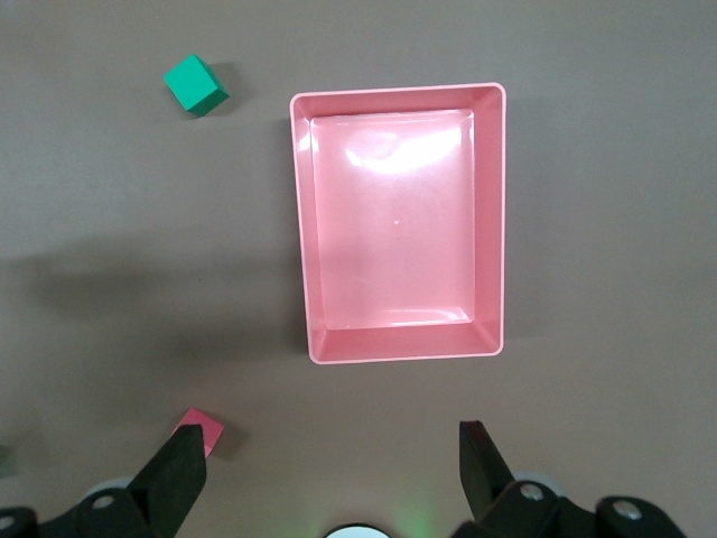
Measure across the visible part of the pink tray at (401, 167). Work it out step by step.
True span ≈ 32.6 cm
Edge pixels: (396, 88), (411, 358)
Span in pixels = √((411 − 396)² + (358 − 88)²) = 270 px
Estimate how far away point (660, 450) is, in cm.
67.4
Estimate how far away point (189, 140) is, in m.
0.587
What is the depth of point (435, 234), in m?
0.612
